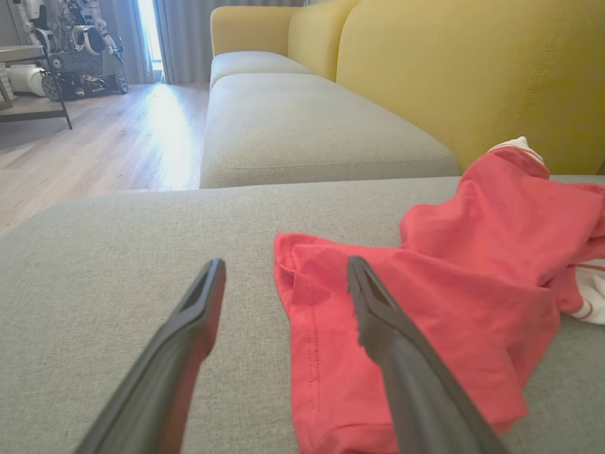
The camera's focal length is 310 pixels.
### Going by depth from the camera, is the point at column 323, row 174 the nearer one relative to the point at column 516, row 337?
nope

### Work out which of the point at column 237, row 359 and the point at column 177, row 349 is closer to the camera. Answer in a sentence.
Comparing the point at column 237, row 359 and the point at column 177, row 349, the smaller distance from the camera belongs to the point at column 177, row 349.

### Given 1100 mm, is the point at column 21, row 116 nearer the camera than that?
nope

